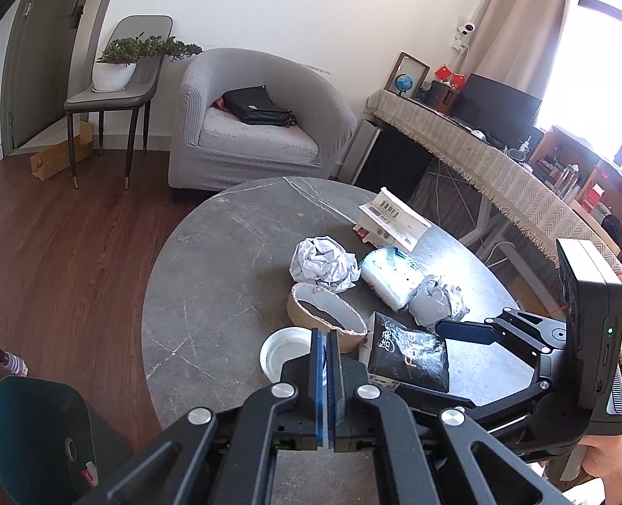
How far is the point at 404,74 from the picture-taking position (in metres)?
1.39

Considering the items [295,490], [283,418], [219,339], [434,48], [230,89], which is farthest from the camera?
[434,48]

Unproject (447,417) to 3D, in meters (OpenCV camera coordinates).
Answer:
(0.039, 0.047, 0.060)

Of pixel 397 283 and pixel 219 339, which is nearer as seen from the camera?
pixel 219 339

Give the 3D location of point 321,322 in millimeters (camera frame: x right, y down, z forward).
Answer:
(7, 47, 179)

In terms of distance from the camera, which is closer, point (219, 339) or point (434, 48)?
point (219, 339)

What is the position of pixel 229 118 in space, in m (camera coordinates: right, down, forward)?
(-0.348, -0.574, 1.024)

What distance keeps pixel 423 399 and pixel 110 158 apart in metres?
1.72

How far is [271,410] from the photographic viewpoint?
6.7 centimetres

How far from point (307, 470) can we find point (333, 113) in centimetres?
114.0

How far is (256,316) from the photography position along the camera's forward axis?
0.19m

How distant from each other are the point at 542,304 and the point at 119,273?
1587 mm

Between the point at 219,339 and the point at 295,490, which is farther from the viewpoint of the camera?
the point at 219,339

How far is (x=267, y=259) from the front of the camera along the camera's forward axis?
0.24m

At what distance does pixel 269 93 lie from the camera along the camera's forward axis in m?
1.23

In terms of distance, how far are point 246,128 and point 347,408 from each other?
1.08 meters

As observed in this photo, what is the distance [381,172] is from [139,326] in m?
1.50

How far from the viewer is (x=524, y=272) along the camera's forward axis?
910 mm

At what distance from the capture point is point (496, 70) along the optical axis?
111.8 centimetres

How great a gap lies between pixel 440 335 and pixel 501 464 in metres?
0.19

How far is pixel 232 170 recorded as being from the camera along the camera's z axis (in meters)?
0.99

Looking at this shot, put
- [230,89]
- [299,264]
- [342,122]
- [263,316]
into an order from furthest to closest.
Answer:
[230,89], [342,122], [299,264], [263,316]

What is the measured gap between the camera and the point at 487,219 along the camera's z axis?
1.09 m
